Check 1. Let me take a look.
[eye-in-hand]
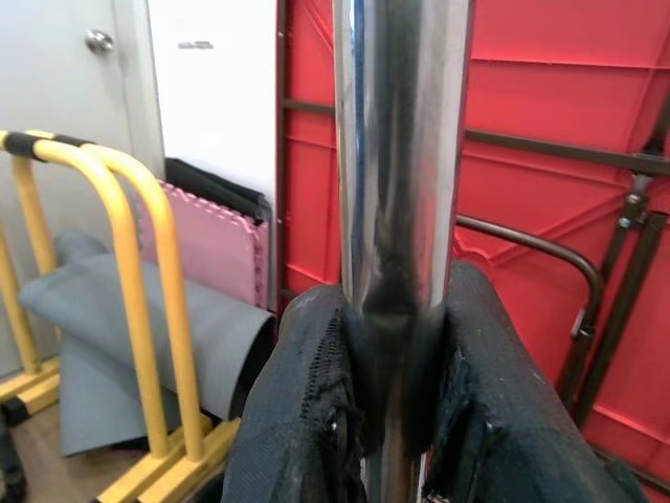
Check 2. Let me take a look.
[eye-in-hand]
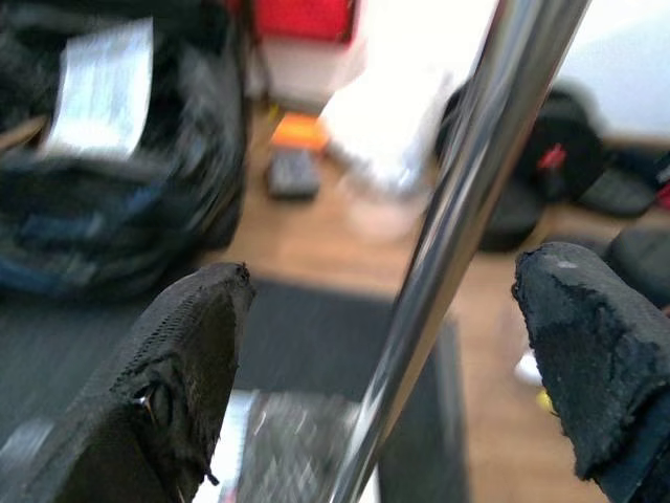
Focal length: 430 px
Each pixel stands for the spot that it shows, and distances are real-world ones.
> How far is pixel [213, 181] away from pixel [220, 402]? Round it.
about 48 cm
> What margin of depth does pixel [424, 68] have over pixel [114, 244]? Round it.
about 31 cm
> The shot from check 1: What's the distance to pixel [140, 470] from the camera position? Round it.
about 98 cm
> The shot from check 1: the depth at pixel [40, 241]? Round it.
about 109 cm
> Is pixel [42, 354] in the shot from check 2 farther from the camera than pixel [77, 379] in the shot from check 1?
nope
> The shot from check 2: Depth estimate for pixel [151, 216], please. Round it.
about 53 cm
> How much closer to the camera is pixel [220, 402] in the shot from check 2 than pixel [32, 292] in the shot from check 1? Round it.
95 cm
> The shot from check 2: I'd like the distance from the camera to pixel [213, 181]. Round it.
about 53 cm
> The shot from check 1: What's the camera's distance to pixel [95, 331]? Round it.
about 99 cm
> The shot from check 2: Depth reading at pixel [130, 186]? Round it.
about 51 cm
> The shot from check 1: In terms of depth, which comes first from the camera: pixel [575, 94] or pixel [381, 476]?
pixel [381, 476]
